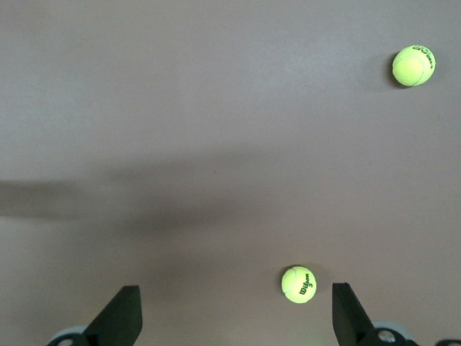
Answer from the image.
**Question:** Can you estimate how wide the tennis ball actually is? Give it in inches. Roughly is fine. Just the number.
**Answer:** 3

